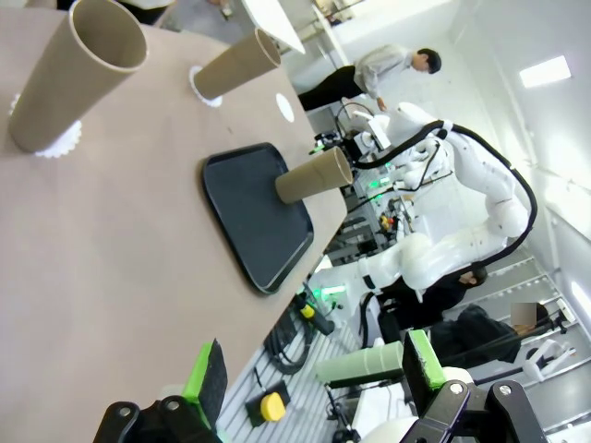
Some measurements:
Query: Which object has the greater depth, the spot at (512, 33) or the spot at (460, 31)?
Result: spot at (460, 31)
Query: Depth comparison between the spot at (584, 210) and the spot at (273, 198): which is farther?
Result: spot at (584, 210)
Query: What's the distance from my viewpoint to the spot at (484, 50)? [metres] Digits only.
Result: 3.61
